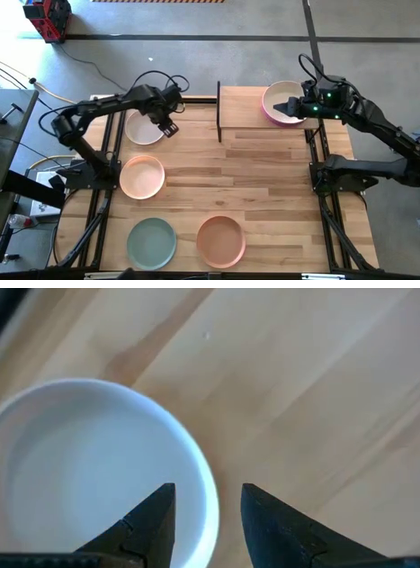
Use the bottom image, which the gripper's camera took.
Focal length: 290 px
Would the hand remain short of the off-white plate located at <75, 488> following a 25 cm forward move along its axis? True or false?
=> False
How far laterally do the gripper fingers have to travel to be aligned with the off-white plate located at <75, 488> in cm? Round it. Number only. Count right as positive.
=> -10
